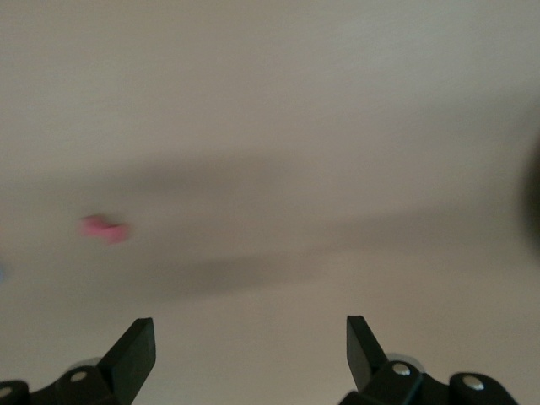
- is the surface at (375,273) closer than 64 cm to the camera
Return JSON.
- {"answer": true}
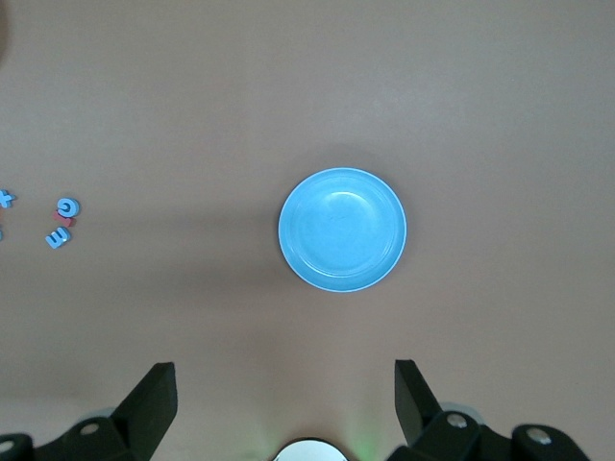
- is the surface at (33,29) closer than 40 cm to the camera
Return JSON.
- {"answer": false}
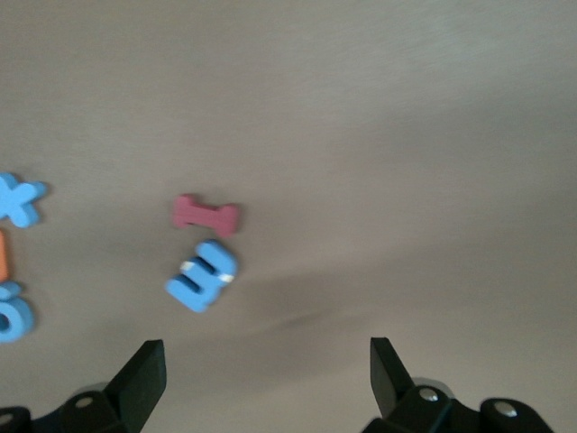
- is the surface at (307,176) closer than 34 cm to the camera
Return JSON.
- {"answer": true}
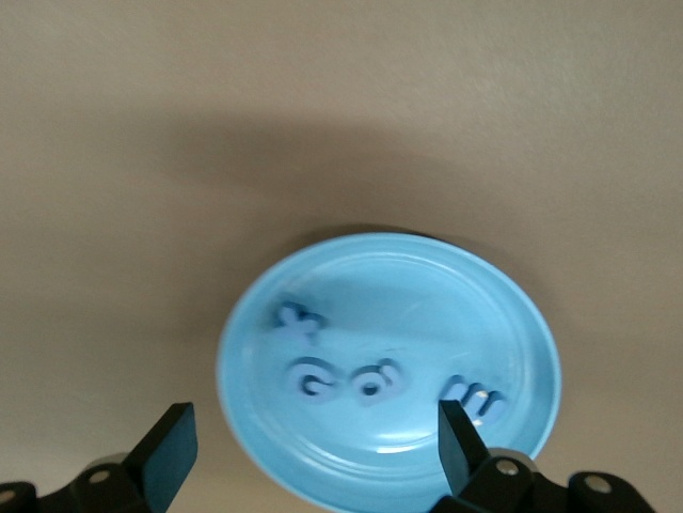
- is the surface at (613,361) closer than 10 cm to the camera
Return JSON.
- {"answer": false}
